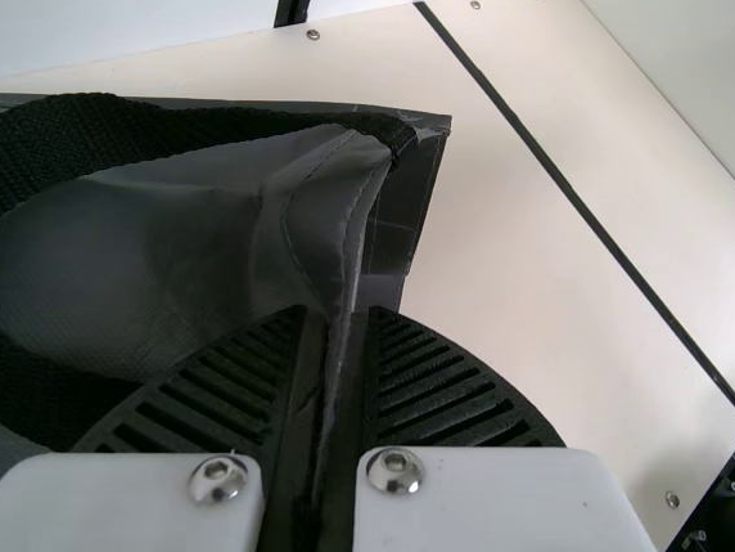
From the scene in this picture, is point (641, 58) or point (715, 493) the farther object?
point (641, 58)

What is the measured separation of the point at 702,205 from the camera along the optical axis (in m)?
0.63

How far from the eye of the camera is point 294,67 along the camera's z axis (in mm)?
492

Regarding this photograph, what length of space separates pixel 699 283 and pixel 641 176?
0.14 m

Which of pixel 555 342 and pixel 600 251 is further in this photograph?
pixel 600 251

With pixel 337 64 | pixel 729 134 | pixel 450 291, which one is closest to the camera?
pixel 450 291

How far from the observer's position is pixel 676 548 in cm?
41.9

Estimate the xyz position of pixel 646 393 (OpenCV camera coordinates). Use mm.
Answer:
(264, 111, 468)

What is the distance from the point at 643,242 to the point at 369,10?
15.95 inches

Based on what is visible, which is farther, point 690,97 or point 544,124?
point 690,97

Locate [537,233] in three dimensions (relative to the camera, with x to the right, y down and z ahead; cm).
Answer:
(17.3, -4.3, 50.8)

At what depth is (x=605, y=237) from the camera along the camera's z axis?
539mm

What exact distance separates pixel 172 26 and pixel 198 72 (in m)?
0.04

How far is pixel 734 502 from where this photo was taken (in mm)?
436

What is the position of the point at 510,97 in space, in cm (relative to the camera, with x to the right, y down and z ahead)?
(16.9, -21.1, 58.8)

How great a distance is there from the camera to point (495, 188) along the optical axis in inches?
20.23

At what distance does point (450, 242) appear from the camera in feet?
1.52

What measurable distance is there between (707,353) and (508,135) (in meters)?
0.31

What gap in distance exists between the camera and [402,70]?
543mm

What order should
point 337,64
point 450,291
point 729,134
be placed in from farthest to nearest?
point 729,134 > point 337,64 > point 450,291

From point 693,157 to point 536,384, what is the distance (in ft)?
1.49

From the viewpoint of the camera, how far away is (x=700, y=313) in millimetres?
540

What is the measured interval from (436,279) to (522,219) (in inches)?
5.21
